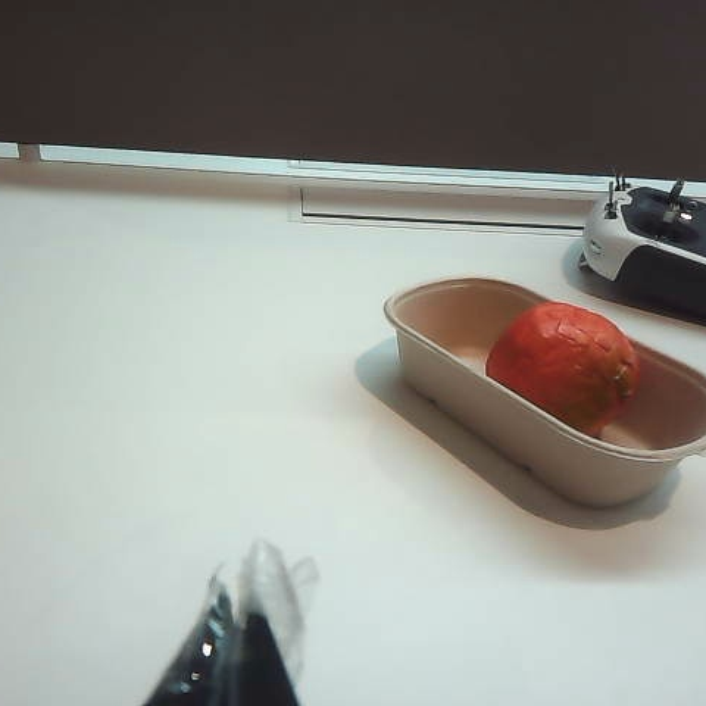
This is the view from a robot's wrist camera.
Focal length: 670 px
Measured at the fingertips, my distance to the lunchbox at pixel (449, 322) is 37.3 centimeters.
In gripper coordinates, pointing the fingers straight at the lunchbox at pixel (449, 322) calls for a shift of 10.6 centimeters to the right and 11.8 centimeters down.
